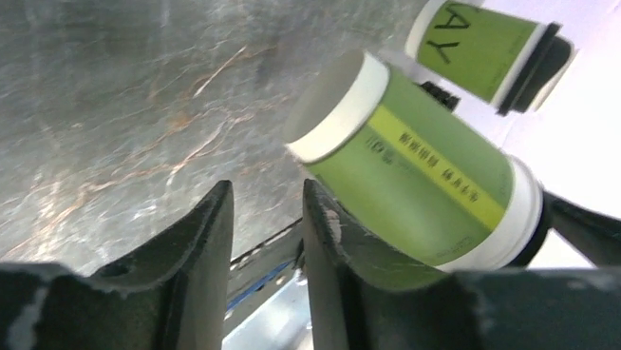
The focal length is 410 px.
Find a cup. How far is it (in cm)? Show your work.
Position in the image: (498, 53)
Edges: (425, 4), (554, 85)
Size in the image = √((554 - 425)² + (85 - 4)²) = 152 px
Physical size ≈ 13.0 cm
Depth = focal length · physical size / size in the image = 410 · 13.0 / 152 = 35.1 cm
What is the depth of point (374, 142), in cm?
18.8
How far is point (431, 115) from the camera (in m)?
0.196
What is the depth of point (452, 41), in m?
0.369
